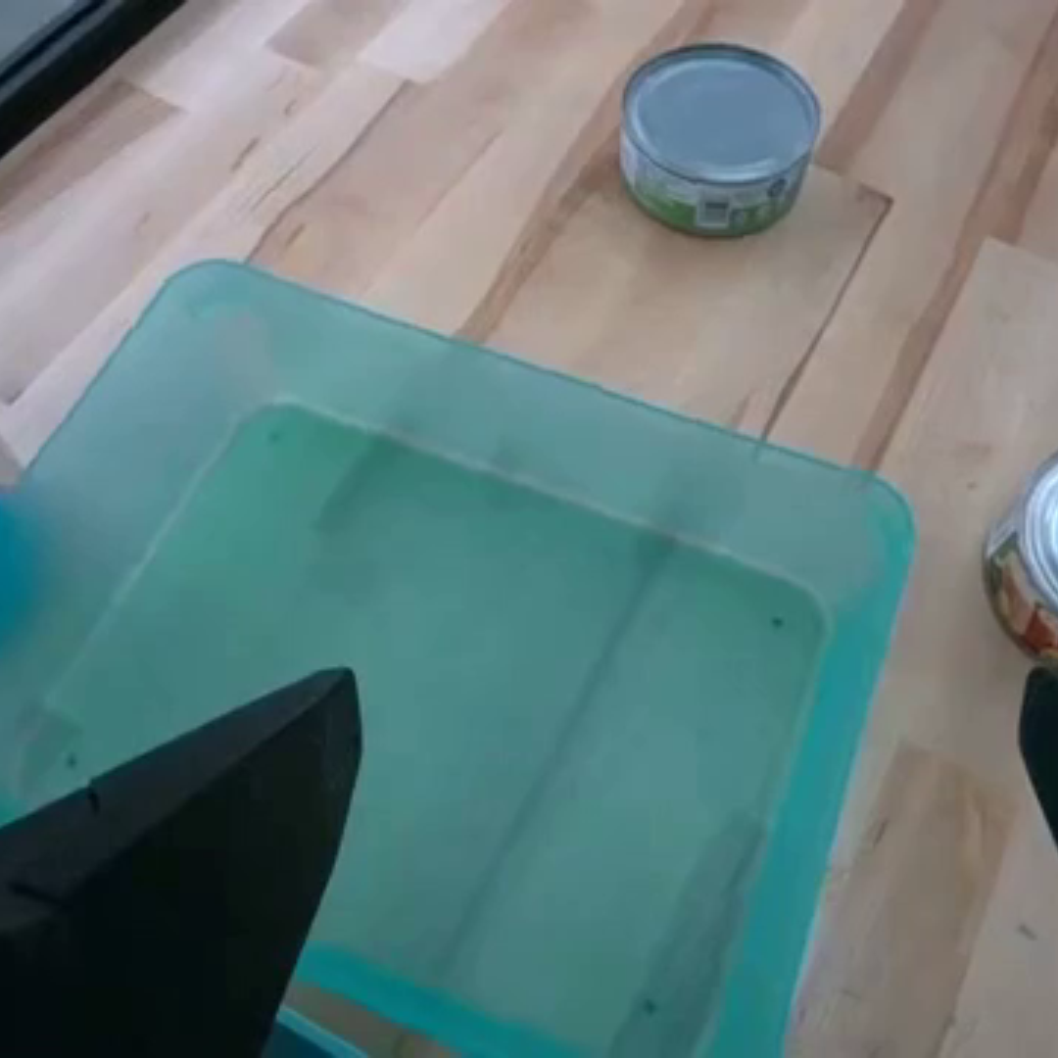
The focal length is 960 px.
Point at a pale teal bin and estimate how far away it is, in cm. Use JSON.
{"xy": [324, 495], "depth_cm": 35.4}
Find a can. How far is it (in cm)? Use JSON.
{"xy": [724, 116], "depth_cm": 40.4}
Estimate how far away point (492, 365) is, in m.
0.31
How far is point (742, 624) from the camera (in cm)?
33.7
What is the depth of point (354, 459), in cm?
36.0
